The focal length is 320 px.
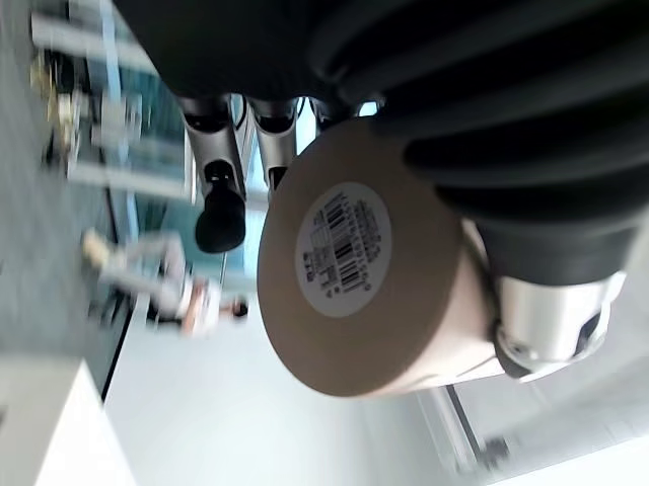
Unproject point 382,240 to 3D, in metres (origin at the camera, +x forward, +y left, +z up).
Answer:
(0.082, -0.015, 0.006)

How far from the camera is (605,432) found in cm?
164.7

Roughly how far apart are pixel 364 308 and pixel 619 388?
2277mm

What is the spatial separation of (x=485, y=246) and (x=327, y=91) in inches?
2.00

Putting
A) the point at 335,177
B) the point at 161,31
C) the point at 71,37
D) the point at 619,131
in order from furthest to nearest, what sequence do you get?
the point at 71,37, the point at 335,177, the point at 161,31, the point at 619,131

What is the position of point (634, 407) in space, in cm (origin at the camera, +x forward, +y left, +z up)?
(154.5, -158.2, -74.0)

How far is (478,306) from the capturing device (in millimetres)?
76

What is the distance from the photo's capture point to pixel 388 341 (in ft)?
0.26

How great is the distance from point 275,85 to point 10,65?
178.4cm

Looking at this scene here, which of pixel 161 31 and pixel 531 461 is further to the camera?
pixel 531 461

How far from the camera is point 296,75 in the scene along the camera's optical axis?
0.07 metres

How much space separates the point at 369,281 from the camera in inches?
3.32

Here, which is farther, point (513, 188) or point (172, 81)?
point (172, 81)

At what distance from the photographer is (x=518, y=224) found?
5.3 centimetres

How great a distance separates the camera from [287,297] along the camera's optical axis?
4.15 inches

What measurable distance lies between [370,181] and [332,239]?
0.02 m

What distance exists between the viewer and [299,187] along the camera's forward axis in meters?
0.11
